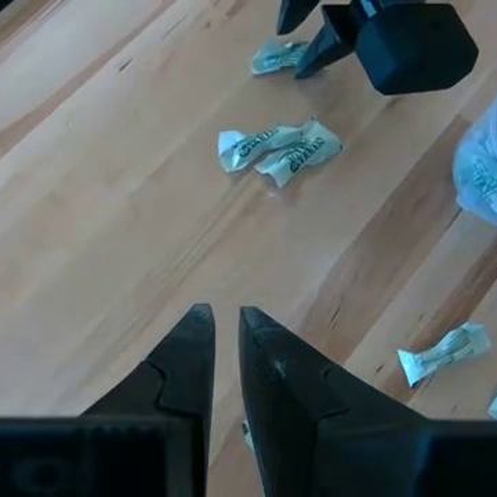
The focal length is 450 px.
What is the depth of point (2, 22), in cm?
34.7
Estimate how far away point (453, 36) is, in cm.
23.2
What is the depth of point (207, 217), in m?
0.307
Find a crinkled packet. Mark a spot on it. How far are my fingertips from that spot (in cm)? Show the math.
Where the fingertips would meet: at (231, 330), depth ≈ 11.0 cm
Crinkled packet: at (464, 344), depth ≈ 27.4 cm
Forward = object depth - fingertip depth = 27.4 - 11.0 = 16.4 cm
Right of the fingertips ≈ 16.0 cm
Down from the fingertips ≈ 3.8 cm
Distance = √(forward² + right² + down²) = √(16.4² + 16.0² + 3.8²) = 23.2 cm
